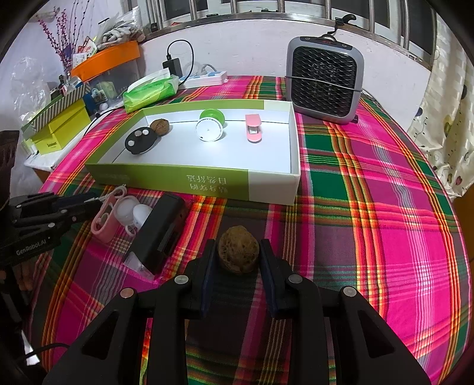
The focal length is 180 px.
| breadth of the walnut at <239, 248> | 1.0 in |
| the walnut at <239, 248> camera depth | 4.0 in |
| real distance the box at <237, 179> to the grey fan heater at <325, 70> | 8.1 in |
